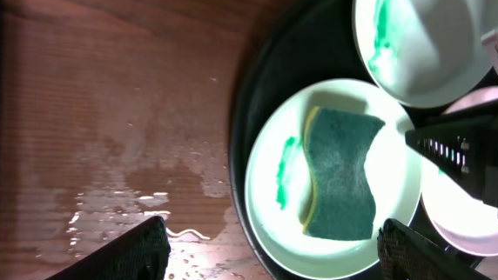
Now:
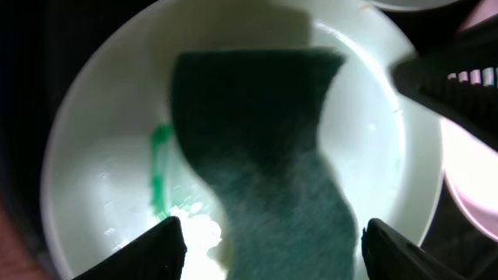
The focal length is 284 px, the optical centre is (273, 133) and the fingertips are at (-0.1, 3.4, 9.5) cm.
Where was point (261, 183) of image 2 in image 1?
[343, 170]
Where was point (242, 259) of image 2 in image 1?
[322, 210]
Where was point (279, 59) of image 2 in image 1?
[358, 119]
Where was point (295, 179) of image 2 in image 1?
[356, 173]
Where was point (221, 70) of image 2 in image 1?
[335, 118]
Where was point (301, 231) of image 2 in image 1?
[354, 199]
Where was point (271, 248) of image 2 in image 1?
[339, 204]
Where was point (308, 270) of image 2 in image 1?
[353, 221]
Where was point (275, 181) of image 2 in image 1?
[349, 171]
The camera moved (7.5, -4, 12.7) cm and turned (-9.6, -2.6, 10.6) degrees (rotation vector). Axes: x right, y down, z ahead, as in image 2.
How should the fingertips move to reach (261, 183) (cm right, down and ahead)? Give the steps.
Match in image 1: (343, 170)
Lens distortion: small
With the camera's turn undone = (343, 170) rotated by (9.6, 2.6, -10.6) degrees = (358, 108)
Disparity in x = 358 - 261 = 97 px
Pixels from centre = 358 - 273 = 85 px
Depth = (focal length · move right - pixels from centre · move ahead) / disparity = (284 · 7.5 - 85 · 12.7) / 97 = (2130 - 1079.5) / 97 = 1050.5 / 97 = 10.8 cm
Right of the camera = (x - centre x) · depth / focal length = (261 - 273) · 10.8 / 284 = -0.5 cm
Down from the camera = (y - centre y) · depth / focal length = (183 - 133) · 10.8 / 284 = 1.9 cm
Offset = (right, down, depth) - fingertips = (-0.5, 1.9, 10.8) - (-0.1, 3.4, 9.5) = (-0.4, -1.5, 1.3) cm
If I closed now, would that point be between the fingertips? no
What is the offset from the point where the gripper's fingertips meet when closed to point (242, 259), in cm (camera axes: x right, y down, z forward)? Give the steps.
Match in image 1: (322, 210)
Lens distortion: small
With the camera's turn undone = (322, 210) rotated by (9.6, 2.6, -10.6) degrees = (343, 150)
Disparity in y = 150 - 259 = -109 px
Pixels from centre = 150 - 133 = 17 px
Depth = (focal length · move down - pixels from centre · move ahead) / disparity = (284 · (-4) - 17 · 12.7) / (-109) = (-1136 - 215.9) / (-109) = -1351.9 / (-109) = 12.4 cm
Right of the camera = (x - centre x) · depth / focal length = (242 - 273) · 12.4 / 284 = -1.4 cm
Down from the camera = (y - centre y) · depth / focal length = (259 - 133) · 12.4 / 284 = 5.5 cm
Offset = (right, down, depth) - fingertips = (-1.4, 5.5, 12.4) - (-0.1, 3.4, 9.5) = (-1.3, 2.1, 2.9) cm
If I closed now, would that point be between the fingertips? no
